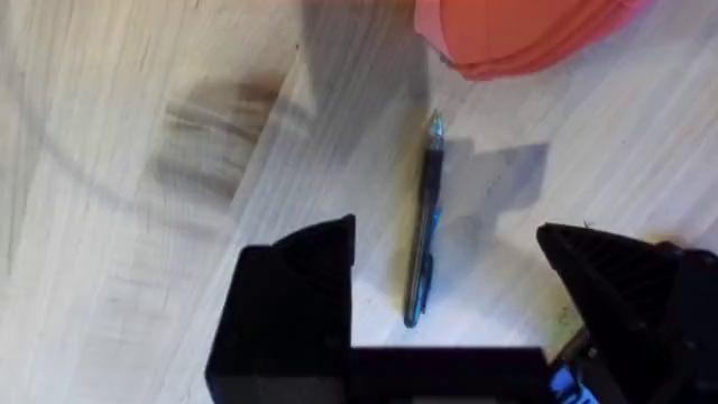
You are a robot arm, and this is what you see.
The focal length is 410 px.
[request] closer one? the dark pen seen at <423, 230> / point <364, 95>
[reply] point <364, 95>
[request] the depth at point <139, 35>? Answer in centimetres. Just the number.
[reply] 18.3
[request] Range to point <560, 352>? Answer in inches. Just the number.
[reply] 13.2
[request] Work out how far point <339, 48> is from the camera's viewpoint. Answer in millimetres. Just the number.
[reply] 200
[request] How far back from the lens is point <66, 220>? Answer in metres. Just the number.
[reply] 0.215
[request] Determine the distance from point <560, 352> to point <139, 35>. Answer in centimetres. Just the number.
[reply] 36.3
